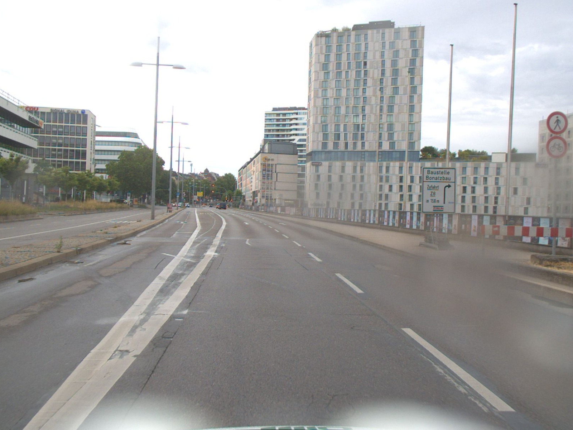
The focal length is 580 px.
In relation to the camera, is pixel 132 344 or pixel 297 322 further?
pixel 297 322

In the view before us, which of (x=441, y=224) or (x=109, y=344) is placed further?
(x=441, y=224)

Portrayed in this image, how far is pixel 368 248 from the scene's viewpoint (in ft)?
71.4

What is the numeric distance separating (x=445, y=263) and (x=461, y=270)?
57.4 inches

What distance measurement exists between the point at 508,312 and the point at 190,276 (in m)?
6.39

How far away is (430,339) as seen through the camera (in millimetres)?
6752

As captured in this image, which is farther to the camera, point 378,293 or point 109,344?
point 378,293

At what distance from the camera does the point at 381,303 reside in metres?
9.22

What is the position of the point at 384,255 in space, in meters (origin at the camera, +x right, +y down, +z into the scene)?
(3.10, 1.22, 18.39)

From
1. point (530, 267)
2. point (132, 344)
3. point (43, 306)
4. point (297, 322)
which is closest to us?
point (132, 344)

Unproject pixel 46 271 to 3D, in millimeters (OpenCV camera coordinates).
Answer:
(-5334, 1198, 12771)

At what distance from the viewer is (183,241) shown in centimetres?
2323

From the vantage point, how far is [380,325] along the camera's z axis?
753 cm

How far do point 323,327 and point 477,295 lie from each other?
13.5 feet

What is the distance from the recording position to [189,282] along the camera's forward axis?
11.3 m

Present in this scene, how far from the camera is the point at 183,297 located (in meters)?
9.49

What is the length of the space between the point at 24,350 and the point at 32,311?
2.21 meters

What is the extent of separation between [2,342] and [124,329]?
1.34 metres

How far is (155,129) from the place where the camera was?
48.2 meters

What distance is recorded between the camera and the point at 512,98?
22.6 metres

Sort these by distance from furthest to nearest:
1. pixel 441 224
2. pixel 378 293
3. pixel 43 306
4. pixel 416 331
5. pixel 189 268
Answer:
pixel 441 224 > pixel 189 268 > pixel 378 293 > pixel 43 306 > pixel 416 331

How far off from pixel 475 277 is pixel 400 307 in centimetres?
480

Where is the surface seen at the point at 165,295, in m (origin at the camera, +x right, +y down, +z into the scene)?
(-2.00, 1.28, 9.55)
